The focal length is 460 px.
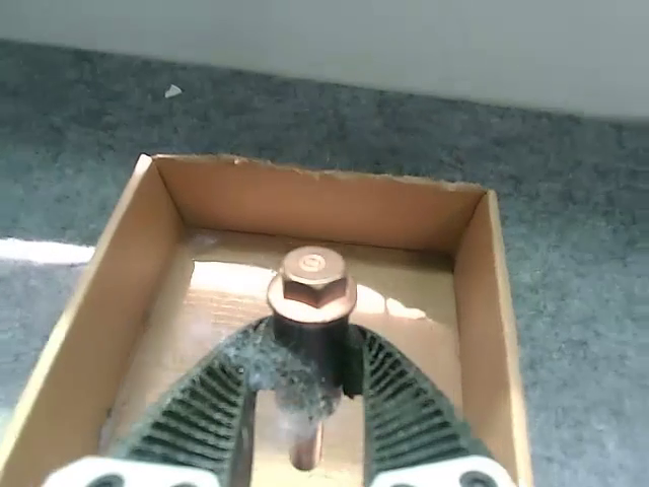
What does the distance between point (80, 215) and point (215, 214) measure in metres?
0.08

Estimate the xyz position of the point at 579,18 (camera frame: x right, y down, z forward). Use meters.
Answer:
(0.137, -0.127, 0.258)

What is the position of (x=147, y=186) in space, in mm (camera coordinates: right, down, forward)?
(-80, -25, 195)

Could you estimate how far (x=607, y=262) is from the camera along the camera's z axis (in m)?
0.23

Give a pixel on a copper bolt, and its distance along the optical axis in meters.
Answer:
[311, 285], 0.097 meters

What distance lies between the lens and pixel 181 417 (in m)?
0.09

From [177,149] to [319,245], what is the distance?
0.360 feet

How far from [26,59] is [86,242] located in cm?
17.9

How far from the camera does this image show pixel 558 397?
0.639ft

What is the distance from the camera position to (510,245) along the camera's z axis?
0.786 ft

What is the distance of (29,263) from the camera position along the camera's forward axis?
0.22m

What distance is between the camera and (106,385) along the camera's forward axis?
0.585ft

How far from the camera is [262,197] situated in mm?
213

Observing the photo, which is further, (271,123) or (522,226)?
(271,123)

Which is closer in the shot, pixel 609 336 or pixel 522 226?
pixel 609 336

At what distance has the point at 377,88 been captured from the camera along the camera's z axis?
317 mm

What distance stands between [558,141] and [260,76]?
0.20 m

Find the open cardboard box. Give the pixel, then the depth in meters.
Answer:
(315, 208), 0.216 meters

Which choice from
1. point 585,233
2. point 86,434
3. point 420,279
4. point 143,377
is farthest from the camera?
point 585,233
